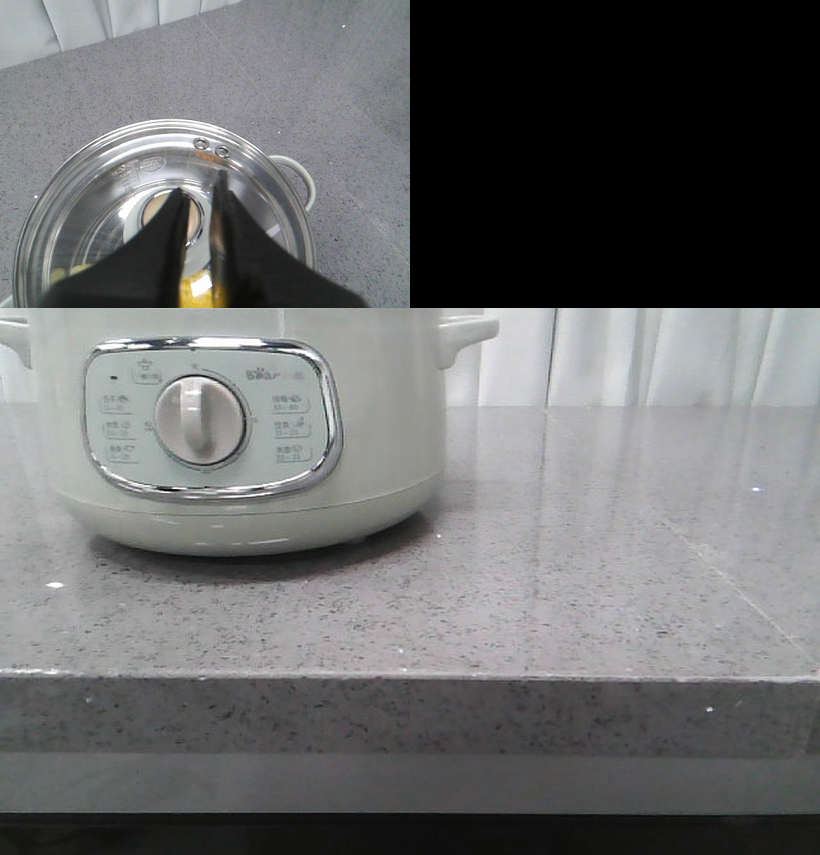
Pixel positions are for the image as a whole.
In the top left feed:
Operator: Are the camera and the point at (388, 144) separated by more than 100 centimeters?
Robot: nope
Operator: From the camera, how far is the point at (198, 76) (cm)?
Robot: roughly 56.1 centimeters
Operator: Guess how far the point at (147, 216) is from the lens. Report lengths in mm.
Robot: roughly 221 millimeters
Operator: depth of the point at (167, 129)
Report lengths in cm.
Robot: roughly 31.3 centimeters
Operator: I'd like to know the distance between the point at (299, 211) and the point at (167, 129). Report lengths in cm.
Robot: roughly 14.7 centimeters
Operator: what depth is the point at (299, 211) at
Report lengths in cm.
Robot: roughly 28.3 centimeters
